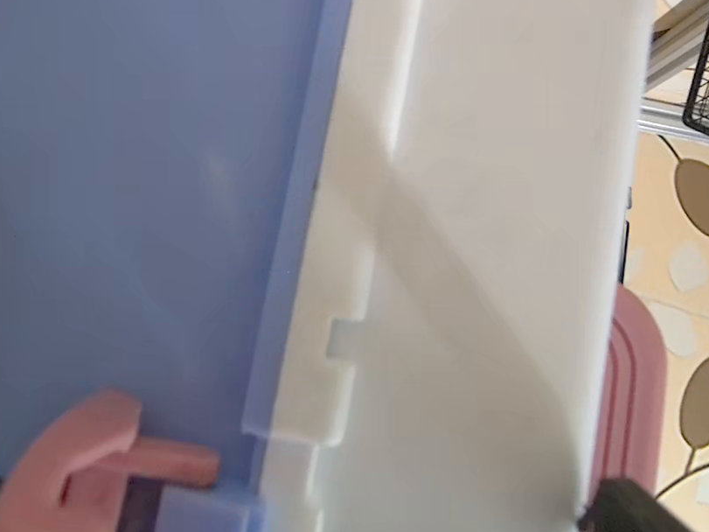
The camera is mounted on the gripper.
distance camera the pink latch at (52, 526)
About 68 mm.

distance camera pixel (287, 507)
About 91 mm.

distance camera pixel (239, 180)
About 95 mm.

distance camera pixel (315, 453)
About 92 mm.

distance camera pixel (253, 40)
About 95 mm.

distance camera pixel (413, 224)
About 94 mm.

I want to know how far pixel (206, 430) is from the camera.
About 96 mm from the camera.

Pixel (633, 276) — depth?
Depth: 808 mm.

